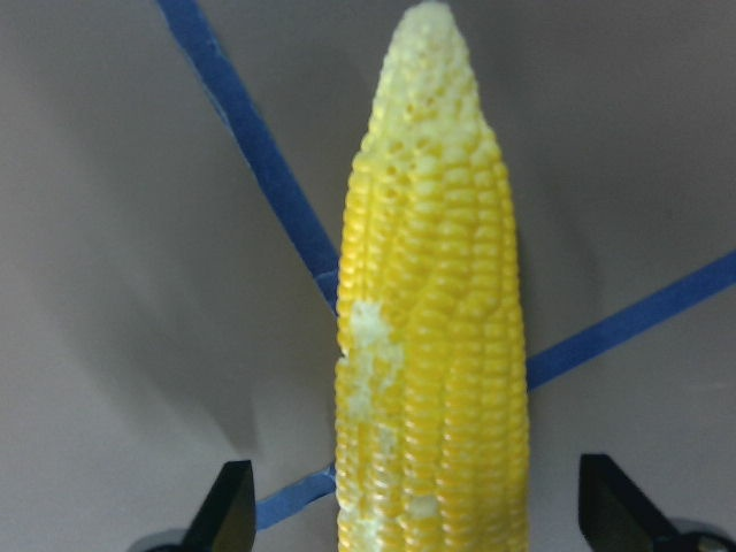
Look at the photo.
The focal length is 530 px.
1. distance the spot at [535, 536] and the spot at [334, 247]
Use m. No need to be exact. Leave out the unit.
0.12
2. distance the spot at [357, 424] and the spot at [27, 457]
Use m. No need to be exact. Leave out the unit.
0.11
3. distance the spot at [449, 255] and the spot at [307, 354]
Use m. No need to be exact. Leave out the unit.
0.07
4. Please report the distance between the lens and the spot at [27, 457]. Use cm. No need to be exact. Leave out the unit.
17
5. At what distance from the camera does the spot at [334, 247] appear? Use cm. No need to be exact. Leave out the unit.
16
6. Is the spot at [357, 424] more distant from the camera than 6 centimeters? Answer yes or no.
yes
